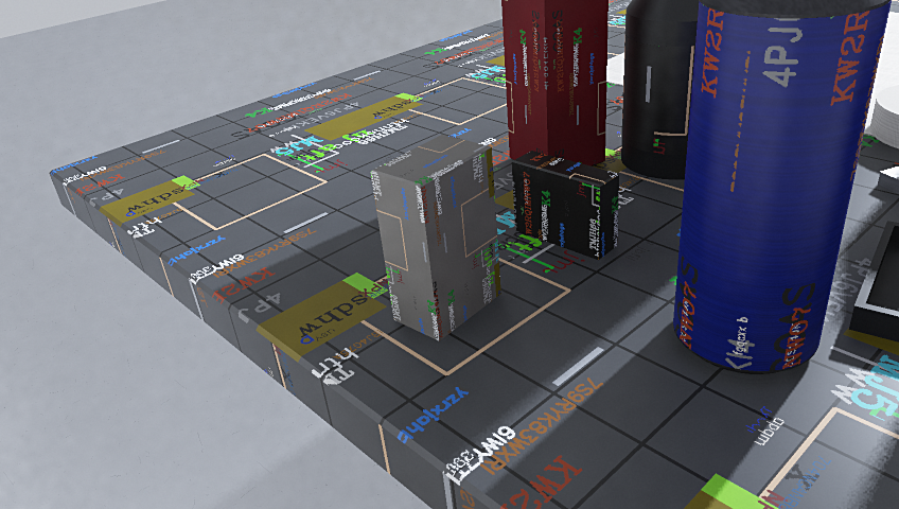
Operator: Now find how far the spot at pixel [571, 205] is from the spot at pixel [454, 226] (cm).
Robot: 8
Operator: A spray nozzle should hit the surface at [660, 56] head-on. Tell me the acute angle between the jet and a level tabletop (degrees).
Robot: 0
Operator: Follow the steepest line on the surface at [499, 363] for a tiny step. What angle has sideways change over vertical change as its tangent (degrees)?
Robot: 90
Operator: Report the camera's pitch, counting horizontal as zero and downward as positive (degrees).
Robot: 31
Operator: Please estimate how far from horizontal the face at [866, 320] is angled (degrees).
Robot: 90
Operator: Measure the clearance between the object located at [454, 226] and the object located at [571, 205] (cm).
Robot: 5
